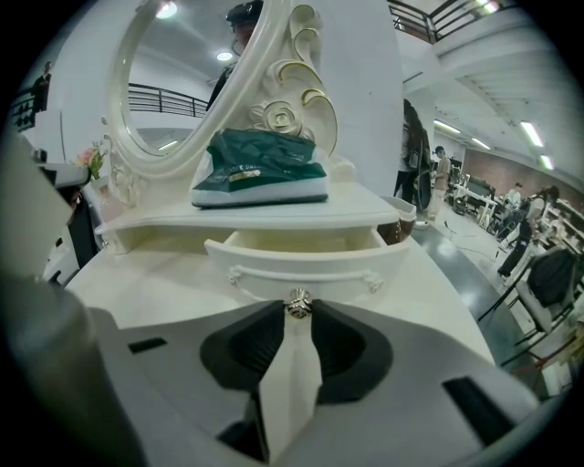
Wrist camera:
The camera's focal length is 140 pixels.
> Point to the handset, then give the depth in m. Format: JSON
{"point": null, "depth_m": null}
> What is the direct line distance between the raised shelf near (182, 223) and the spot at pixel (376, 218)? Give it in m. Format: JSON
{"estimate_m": 0.221}
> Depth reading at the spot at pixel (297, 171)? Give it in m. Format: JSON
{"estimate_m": 0.130}
